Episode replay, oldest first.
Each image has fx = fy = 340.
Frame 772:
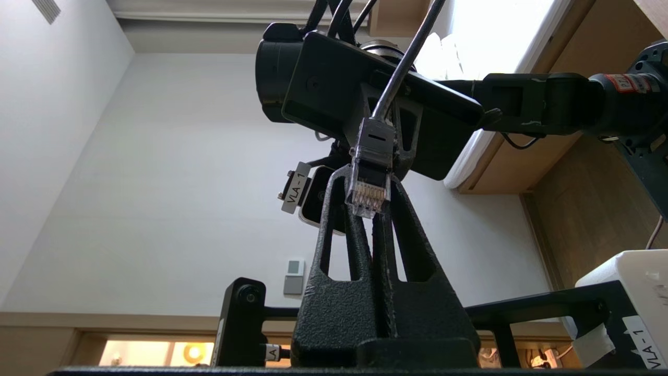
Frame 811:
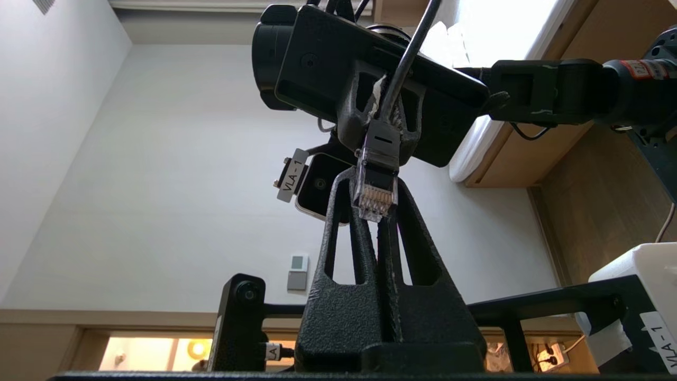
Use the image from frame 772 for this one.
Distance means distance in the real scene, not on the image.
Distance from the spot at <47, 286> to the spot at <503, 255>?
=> 7.1ft
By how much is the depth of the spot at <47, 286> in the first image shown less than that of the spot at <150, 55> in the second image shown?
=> 2.8ft
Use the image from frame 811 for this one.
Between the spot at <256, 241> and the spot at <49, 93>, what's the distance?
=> 4.5ft
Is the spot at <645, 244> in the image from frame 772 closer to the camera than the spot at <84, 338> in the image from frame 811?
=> yep
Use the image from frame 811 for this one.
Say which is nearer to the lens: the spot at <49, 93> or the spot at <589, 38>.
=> the spot at <589, 38>
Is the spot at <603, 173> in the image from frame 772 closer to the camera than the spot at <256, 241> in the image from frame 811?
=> yep
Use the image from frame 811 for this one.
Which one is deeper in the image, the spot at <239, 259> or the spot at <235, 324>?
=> the spot at <239, 259>
